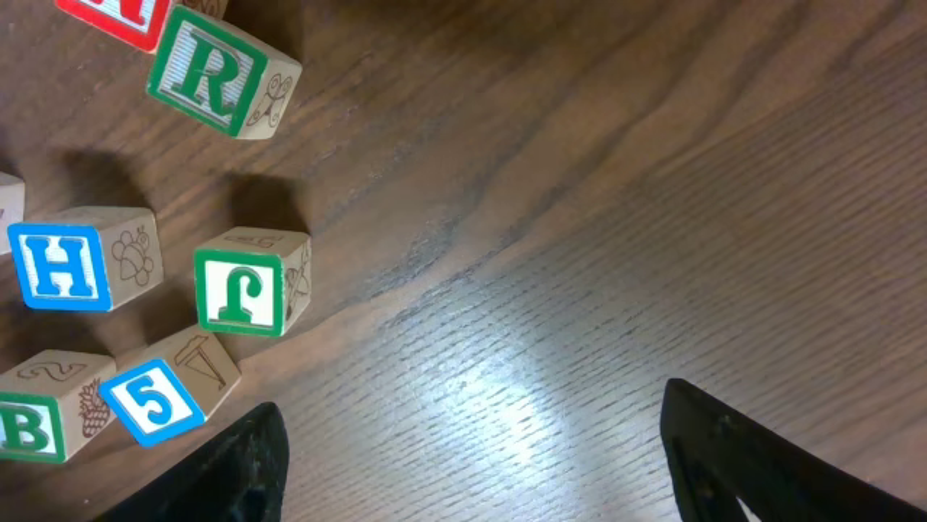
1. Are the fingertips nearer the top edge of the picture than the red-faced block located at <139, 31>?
No
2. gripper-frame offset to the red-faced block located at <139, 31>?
3.6 in to the left, then 3.0 in up, then 3.0 in forward
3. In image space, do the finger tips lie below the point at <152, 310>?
Yes
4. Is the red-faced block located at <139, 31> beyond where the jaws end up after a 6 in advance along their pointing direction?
No
